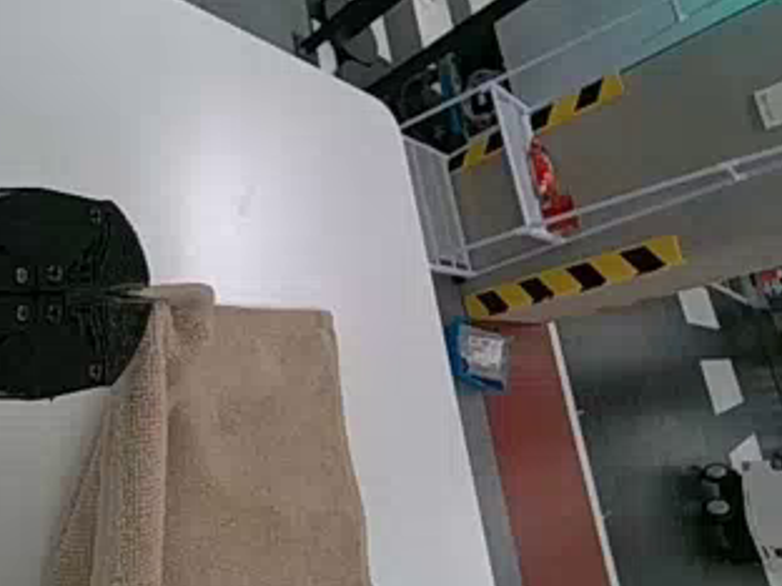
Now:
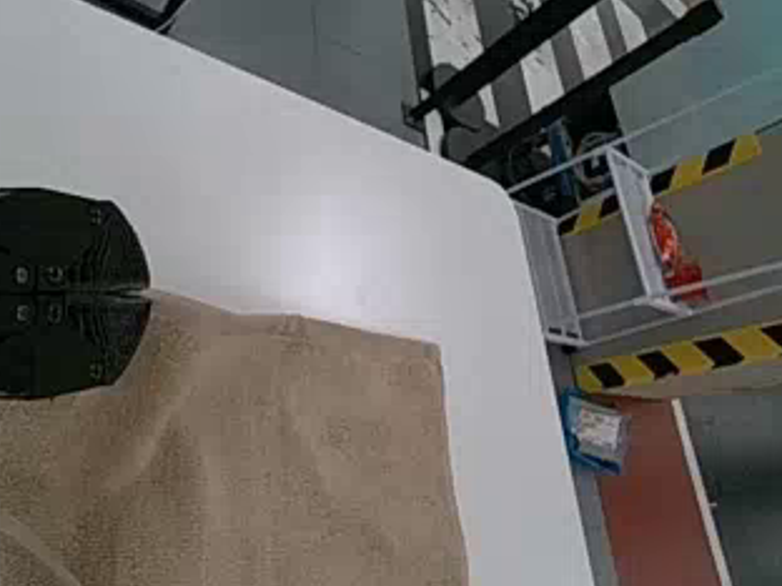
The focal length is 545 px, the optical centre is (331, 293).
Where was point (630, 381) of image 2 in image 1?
[512, 307]
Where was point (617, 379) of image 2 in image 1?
[501, 305]
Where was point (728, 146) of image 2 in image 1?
[596, 85]
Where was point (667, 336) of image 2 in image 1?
[543, 264]
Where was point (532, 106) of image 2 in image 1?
[423, 40]
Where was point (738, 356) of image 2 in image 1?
[601, 279]
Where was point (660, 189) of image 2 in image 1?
[539, 125]
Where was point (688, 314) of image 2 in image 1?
[561, 242]
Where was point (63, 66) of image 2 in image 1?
out of view
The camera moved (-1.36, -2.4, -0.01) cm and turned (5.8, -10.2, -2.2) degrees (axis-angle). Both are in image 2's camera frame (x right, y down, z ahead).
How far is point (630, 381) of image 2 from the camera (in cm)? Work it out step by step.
In image 1: (512, 307)
Lens distortion: small
Without the rotation = (512, 307) rotated by (-5.8, 10.2, 2.2) degrees = (628, 376)
Shift in y = 376 - 381 = -5 px, too small to triangulate
Depth ≈ 199.0 cm
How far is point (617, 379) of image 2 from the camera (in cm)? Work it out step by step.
In image 1: (501, 305)
Lens distortion: small
Without the rotation = (501, 305) rotated by (-5.8, 10.2, 2.2) degrees = (615, 373)
Shift in y = 373 - 379 = -6 px, too small to triangulate
Depth ≈ 201.7 cm
